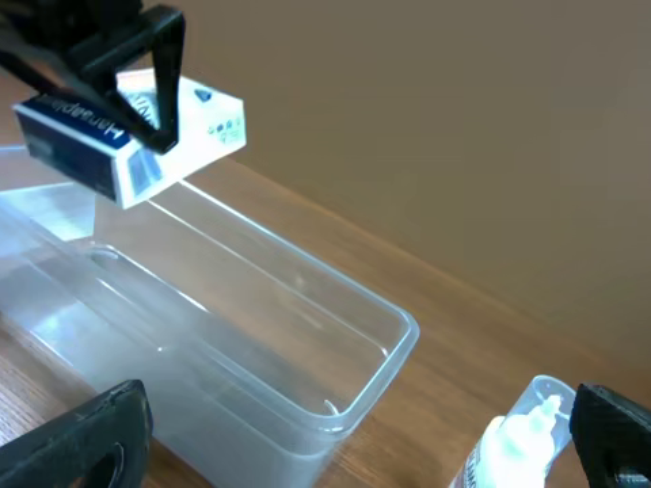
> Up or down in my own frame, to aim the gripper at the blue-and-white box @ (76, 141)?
up
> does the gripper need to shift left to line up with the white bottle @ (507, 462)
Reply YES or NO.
NO
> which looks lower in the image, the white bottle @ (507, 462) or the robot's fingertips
the white bottle @ (507, 462)
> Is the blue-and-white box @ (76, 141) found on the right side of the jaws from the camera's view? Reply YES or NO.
NO
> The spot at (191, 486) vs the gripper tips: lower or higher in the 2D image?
lower
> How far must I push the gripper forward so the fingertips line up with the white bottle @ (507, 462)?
approximately 8.3 centimeters
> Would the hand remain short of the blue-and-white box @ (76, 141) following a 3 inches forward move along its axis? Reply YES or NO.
YES
